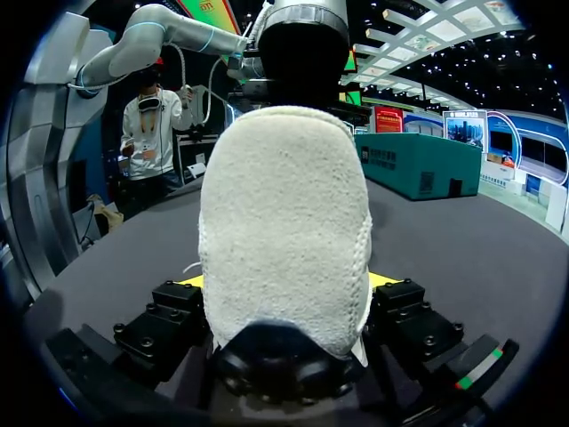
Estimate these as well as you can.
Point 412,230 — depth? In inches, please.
8.7 in
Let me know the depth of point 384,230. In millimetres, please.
230 mm
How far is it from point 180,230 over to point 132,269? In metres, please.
0.109 m
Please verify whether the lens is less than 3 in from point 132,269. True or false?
False
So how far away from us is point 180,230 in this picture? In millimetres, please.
258 mm
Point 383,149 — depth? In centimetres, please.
43.7 cm
